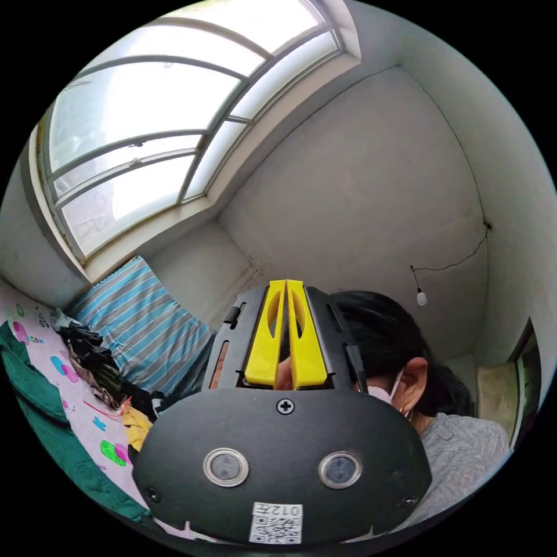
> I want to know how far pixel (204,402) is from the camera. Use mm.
roughly 47 millimeters
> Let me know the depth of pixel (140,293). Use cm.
roughly 129.4 centimeters
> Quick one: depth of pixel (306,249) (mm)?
roughly 2531 millimeters
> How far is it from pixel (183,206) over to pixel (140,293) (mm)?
roughly 1326 millimeters
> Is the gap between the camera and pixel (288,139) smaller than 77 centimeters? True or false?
false
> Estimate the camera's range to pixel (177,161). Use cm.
roughly 115.6 centimeters
